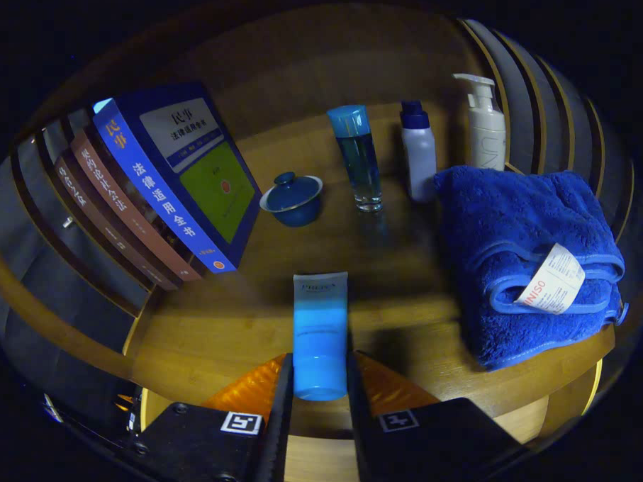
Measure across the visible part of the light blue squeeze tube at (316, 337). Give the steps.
Actual span: about 3.5 cm
Edges: (293, 337), (347, 337)
Span in pixels = 347 - 293 = 54 px
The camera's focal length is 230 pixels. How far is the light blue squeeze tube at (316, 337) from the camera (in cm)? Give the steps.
Distance = focal length * actual span / span in pixels = 230 * 3.5 / 54 = 14.9 cm
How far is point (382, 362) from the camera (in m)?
0.142
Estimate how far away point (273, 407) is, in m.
0.079
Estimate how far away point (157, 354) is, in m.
0.196
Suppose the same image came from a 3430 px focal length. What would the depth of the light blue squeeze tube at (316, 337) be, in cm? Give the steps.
Distance = focal length * actual span / span in pixels = 3430 * 3.5 / 54 = 222.3 cm
